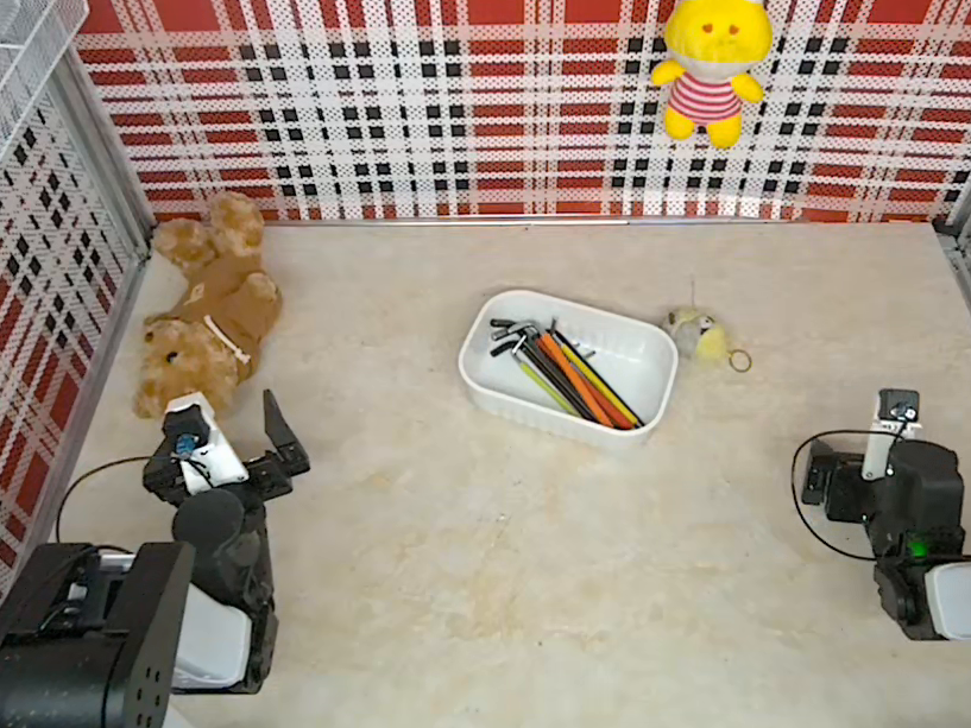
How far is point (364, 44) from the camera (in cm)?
106.6
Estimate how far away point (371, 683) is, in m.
0.859
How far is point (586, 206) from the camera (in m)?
1.281
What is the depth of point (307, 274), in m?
1.203
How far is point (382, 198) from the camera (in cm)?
128.1
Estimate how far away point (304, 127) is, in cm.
116.9
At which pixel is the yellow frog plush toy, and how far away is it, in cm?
(717, 29), 93.0 cm
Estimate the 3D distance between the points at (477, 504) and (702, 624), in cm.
26.9
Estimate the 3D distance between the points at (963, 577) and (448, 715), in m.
0.477
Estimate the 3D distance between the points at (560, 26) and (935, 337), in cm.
61.6
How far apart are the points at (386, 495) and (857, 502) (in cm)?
49.6
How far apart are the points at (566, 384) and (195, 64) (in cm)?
60.8
